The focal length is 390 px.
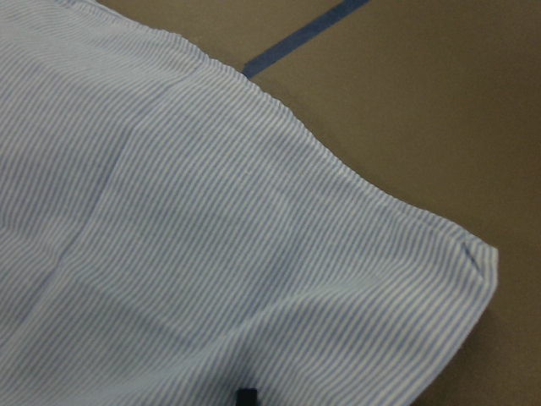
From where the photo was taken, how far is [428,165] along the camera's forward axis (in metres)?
0.186

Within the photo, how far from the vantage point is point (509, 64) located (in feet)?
0.675

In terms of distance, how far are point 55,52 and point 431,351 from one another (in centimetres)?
23.0

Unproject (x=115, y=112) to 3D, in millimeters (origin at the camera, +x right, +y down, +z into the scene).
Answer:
(-72, -41, 181)

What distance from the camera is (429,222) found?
0.167 meters

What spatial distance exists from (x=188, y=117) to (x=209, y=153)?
20 millimetres

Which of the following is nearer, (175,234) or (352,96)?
(175,234)

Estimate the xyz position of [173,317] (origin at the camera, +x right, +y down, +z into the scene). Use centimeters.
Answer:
(-4.3, 5.1, 17.3)

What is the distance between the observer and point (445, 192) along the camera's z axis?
180 mm

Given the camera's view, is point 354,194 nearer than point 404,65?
Yes

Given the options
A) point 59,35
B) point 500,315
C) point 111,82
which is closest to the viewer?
point 500,315

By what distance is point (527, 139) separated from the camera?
0.618 ft

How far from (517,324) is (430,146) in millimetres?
86

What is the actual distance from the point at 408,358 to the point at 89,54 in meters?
0.212

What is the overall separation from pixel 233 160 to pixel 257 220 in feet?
0.097

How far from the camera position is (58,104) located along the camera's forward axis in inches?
7.28

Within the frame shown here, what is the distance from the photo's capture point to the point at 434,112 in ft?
0.646

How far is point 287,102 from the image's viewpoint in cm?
20.3

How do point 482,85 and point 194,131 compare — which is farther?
point 482,85

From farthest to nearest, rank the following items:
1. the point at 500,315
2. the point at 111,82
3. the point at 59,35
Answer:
the point at 59,35, the point at 111,82, the point at 500,315

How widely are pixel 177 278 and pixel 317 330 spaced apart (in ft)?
0.219

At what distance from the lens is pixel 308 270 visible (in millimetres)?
177

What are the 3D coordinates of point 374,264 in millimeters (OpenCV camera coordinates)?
(45, 27, 171)
